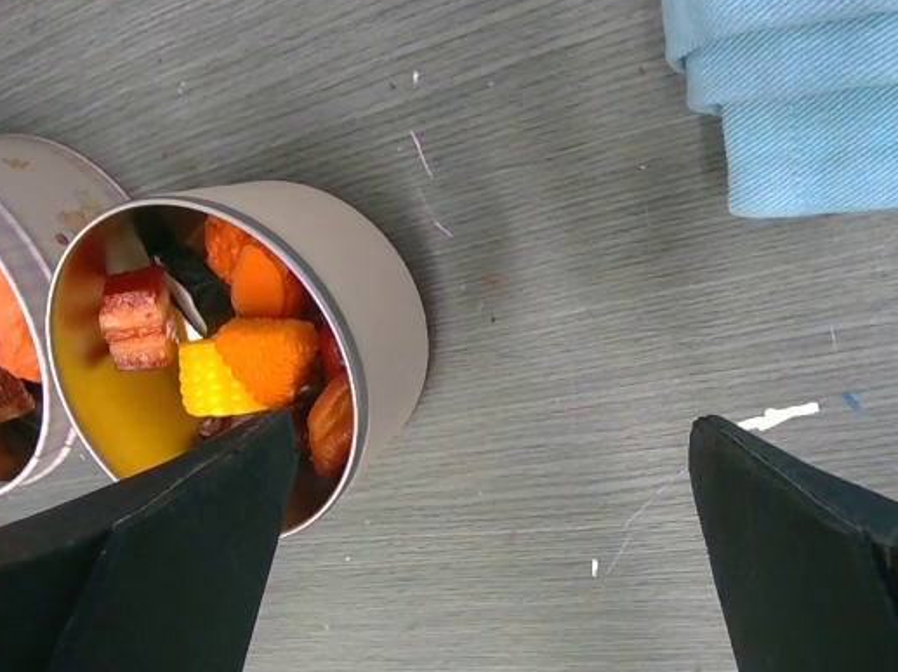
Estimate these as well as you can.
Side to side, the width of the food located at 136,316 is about 0.9 inches.
